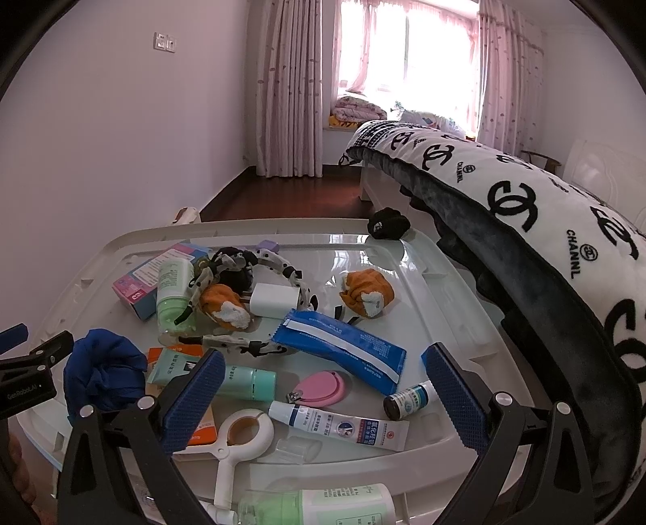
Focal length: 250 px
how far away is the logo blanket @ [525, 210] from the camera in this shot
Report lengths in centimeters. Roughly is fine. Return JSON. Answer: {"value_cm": 25}
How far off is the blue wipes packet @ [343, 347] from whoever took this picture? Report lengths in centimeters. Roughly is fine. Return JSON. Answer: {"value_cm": 22}
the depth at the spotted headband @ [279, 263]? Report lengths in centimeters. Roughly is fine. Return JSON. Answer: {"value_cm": 30}
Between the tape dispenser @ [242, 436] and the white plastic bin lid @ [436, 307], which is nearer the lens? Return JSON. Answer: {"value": "tape dispenser"}
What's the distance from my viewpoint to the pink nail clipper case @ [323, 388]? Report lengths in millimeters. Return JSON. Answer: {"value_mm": 204}
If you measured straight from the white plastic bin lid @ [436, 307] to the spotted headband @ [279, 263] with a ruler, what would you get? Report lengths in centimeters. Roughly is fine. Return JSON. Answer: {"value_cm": 21}
